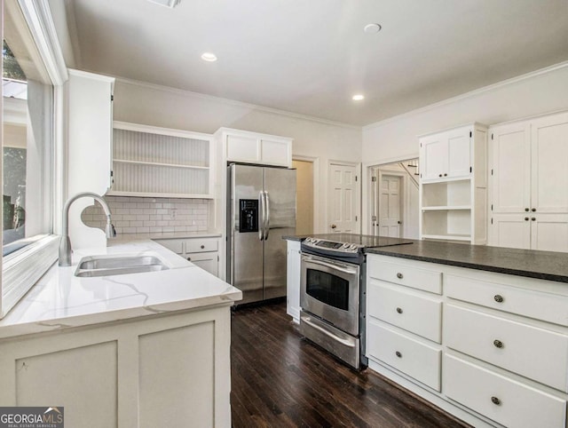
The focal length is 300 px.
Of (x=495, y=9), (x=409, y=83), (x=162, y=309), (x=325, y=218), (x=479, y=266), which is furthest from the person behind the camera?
(x=325, y=218)

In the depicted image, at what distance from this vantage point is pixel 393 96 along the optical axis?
4039 millimetres

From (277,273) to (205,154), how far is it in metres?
1.90

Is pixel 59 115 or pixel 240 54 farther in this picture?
pixel 240 54

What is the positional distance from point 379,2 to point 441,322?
2303 mm

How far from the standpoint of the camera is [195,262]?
3.59 meters

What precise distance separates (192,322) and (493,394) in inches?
65.0

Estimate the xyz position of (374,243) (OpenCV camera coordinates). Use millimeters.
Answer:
(766, 253, 2516)

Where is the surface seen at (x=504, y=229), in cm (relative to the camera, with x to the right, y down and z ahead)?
(250, 18, 335)

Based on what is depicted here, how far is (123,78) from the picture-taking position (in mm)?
3535

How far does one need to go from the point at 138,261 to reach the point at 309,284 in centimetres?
150

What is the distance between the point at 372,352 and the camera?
2.26m

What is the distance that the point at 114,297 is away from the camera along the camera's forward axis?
101 centimetres

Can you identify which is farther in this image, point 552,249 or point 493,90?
point 493,90

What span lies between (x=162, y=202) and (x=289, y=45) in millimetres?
2420

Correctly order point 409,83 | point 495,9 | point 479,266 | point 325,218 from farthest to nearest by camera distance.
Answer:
1. point 325,218
2. point 409,83
3. point 495,9
4. point 479,266

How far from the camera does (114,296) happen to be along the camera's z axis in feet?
3.34

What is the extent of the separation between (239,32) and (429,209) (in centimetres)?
313

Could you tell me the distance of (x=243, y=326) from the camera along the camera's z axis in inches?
125

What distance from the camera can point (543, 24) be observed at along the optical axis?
246 cm

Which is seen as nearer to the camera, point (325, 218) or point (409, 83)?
point (409, 83)

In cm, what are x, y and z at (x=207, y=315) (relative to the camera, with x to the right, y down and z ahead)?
(-27, 36, 105)

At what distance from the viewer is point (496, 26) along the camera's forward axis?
8.15 feet
